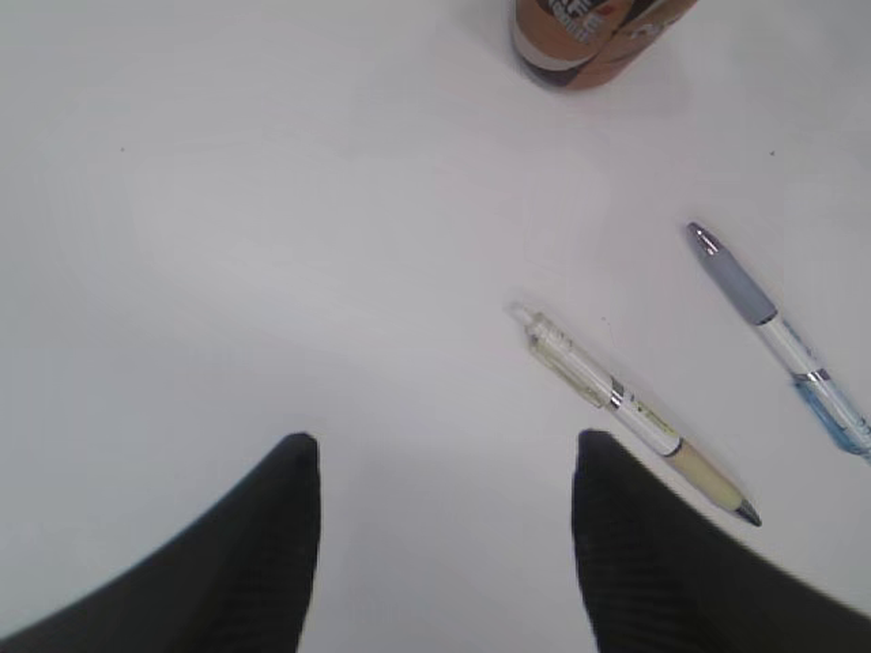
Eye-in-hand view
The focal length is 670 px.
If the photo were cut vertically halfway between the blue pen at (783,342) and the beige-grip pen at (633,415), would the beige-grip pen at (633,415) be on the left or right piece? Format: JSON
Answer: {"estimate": "left"}
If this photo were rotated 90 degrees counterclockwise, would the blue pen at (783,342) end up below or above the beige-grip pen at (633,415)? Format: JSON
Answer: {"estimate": "above"}
